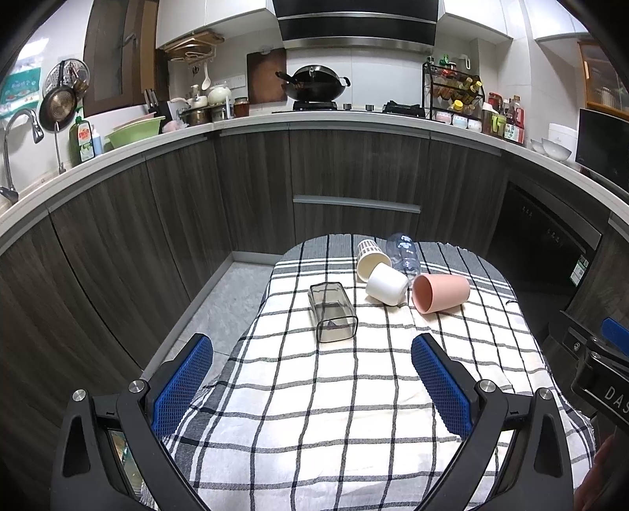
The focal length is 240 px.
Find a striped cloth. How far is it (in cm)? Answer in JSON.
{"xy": [300, 425], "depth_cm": 26.0}
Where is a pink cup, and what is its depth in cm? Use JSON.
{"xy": [435, 293], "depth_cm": 37.4}
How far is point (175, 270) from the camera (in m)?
0.862
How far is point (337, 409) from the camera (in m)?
0.278
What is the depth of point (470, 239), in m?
0.987
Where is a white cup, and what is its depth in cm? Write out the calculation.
Location: (370, 254)
Edge pixels: (356, 266), (381, 250)
Apparent span = √((381 − 356)² + (266 − 250)²) = 30 px
Physical span ≈ 6.0 cm
Distance = focal length × physical span / apparent span = 240 × 6.0 / 30 = 48.0 cm
